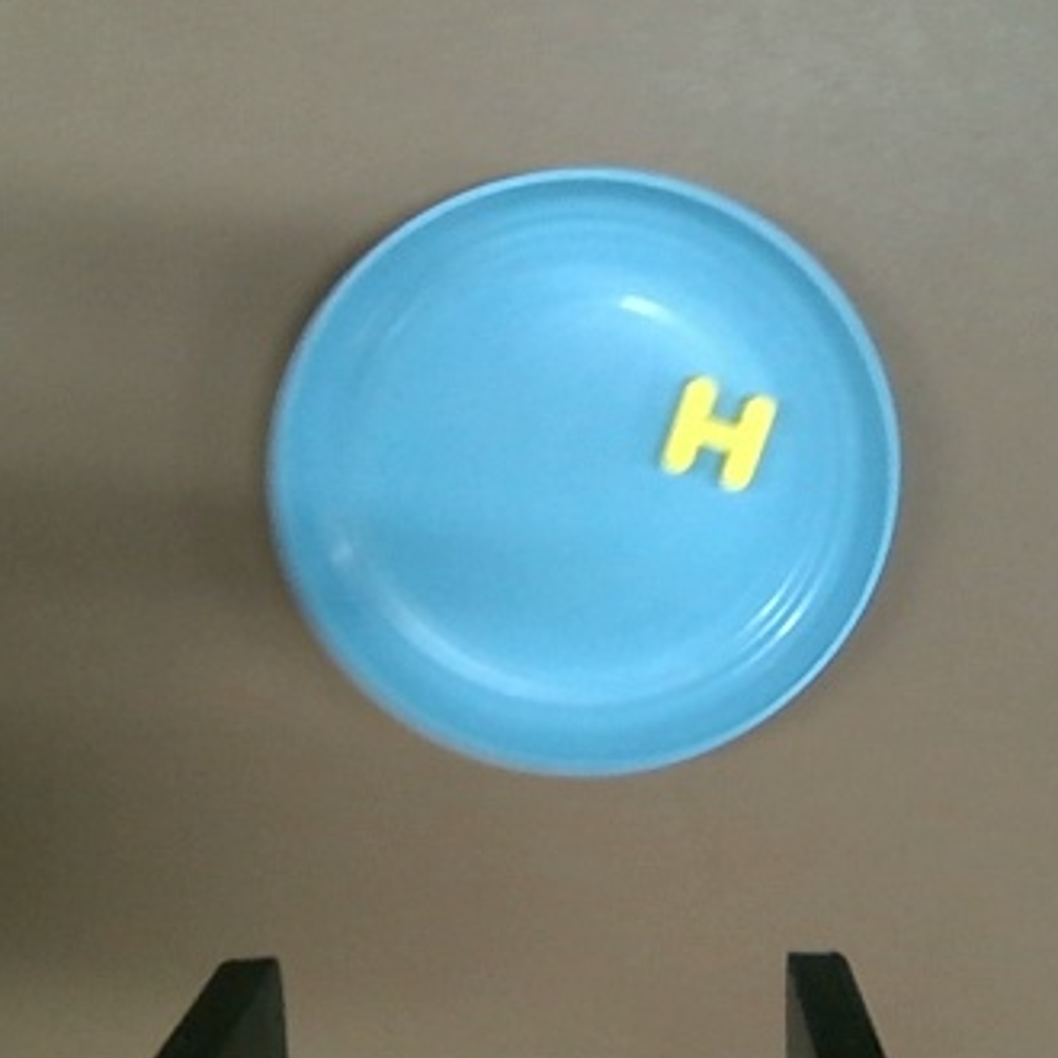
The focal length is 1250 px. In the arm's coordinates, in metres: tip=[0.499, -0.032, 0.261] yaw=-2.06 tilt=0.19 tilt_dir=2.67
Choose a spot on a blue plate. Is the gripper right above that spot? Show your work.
Blue plate: at (585, 453)
Going straight down, the gripper lands at: (570, 491)
Gap right in the picture ≈ 0.005 m
Gap up in the picture ≈ 0.013 m
Picture right, in the arm's axes = (cos(yaw), sin(yaw)) = (cos(-2.06), sin(-2.06)) = (-0.470, -0.883)
Picture up, in the arm's axes = (-sin(yaw), cos(yaw)) = (0.883, -0.470)
Move = gap right × picture right + gap up × picture up = 0.005 × (-0.470, -0.883) + 0.013 × (0.883, -0.470) = (0.009, -0.011) m
Goal = tip + move = (0.499, -0.032) + (0.009, -0.011) = (0.508, -0.043) m
Distance to move = √(0.009² + (-0.011)²) = 0.014 m
Lined up (within 0.02 m)? 0.014 < 0.02, so yes
